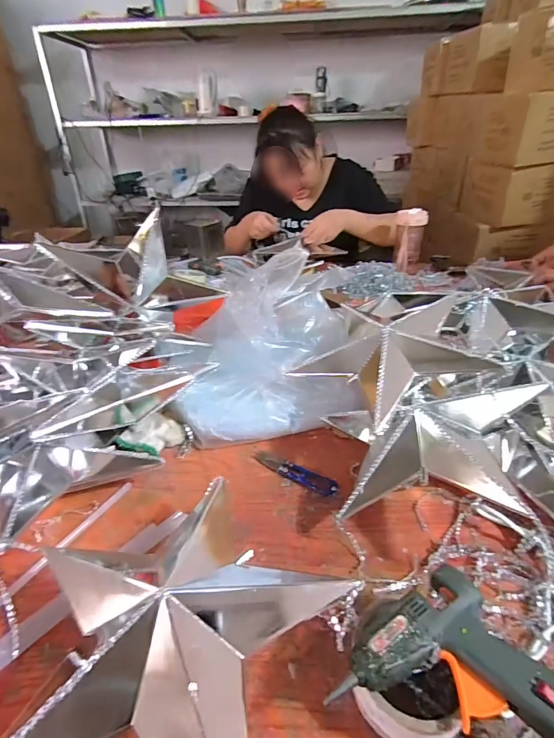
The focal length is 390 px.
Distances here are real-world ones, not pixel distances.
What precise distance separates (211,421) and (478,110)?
2153mm

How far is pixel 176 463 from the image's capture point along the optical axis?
0.517 metres

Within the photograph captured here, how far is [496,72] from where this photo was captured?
5.722 feet

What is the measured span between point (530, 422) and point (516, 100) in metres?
1.736

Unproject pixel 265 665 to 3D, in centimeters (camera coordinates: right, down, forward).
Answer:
(-0.9, 23.9, 31.8)

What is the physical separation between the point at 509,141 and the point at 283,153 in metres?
1.099

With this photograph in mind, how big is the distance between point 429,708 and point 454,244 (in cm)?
234.0

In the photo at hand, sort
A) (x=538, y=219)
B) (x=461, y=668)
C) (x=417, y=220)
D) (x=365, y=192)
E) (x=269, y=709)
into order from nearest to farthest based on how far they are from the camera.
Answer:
(x=461, y=668) → (x=269, y=709) → (x=417, y=220) → (x=365, y=192) → (x=538, y=219)

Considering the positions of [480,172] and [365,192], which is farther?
[480,172]

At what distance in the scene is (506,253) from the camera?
202.2 cm

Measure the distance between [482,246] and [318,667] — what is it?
1997 mm

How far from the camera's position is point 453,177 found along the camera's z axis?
2.177 metres

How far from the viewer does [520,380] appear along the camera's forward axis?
1.609ft

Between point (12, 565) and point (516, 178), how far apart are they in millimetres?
2089

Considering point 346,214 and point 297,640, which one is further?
point 346,214

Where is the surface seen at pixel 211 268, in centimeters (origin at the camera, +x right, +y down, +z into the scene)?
(-19.2, -29.4, 115.2)

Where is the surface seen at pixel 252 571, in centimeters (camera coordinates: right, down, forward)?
(-2.1, 17.2, 33.6)

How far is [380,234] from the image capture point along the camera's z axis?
1.274 m

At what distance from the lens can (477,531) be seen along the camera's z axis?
0.422 metres

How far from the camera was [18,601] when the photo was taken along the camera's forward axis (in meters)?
0.365

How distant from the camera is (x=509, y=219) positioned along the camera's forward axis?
1.781m

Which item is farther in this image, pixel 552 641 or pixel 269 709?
pixel 552 641

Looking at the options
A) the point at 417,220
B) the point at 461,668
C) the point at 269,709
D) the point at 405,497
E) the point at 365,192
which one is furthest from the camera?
the point at 365,192
